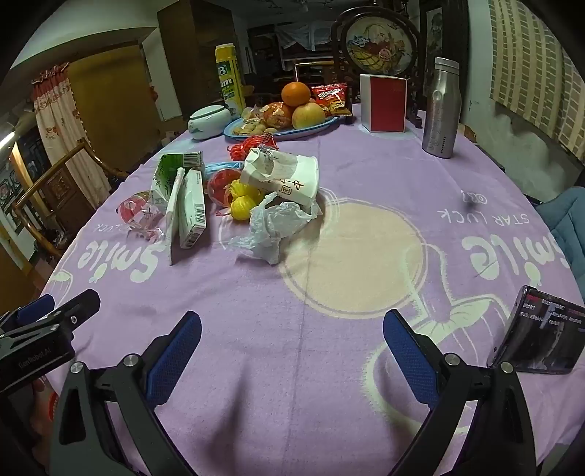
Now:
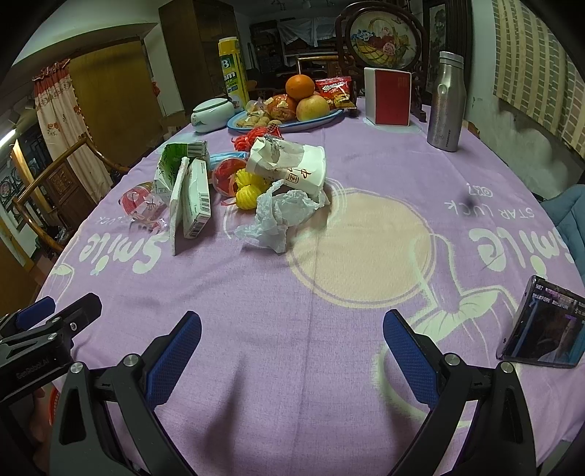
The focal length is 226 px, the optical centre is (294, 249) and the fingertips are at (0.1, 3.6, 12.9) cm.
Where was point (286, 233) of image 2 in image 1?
[279, 245]
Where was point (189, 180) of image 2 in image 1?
[184, 191]
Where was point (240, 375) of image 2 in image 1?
[233, 383]
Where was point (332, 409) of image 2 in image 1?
[322, 415]
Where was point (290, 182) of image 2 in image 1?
[283, 194]
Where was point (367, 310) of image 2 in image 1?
[357, 320]
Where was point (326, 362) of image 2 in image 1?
[317, 371]
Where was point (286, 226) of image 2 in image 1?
[278, 238]
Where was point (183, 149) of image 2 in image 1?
[179, 160]
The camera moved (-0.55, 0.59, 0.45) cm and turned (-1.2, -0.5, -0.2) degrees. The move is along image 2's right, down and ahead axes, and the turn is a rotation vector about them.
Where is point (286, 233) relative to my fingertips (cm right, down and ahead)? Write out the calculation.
In image 1: (279, 245)
Lens distortion: small
With the camera's turn undone = (279, 245) rotated by (1.2, 0.5, 0.2) degrees = (281, 240)
Disparity in y = 240 - 233 = 7 px, too small to triangulate
Depth ~ 23.4 cm
Right of the camera = (x - centre x) * depth / focal length = (286 - 294) * 23.4 / 226 = -0.8 cm
Down from the camera = (y - centre y) * depth / focal length = (233 - 249) * 23.4 / 226 = -1.7 cm
From the fingertips = (right, down, depth) - fingertips = (-0.8, -1.7, 23.4) - (0.1, 3.6, 12.9) = (-0.9, -5.3, 10.5) cm
Would the fingertips close on that exact spot? no
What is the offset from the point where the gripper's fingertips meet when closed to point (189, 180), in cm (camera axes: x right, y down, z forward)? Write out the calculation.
In image 1: (184, 191)
Lens distortion: too large to triangulate
Depth ~ 24.9 cm
Right of the camera ~ -13.1 cm
Down from the camera ~ -8.5 cm
From the fingertips = (right, down, depth) - fingertips = (-13.1, -8.5, 24.9) - (0.1, 3.6, 12.9) = (-13.2, -12.1, 12.0) cm
Would the fingertips close on that exact spot? no
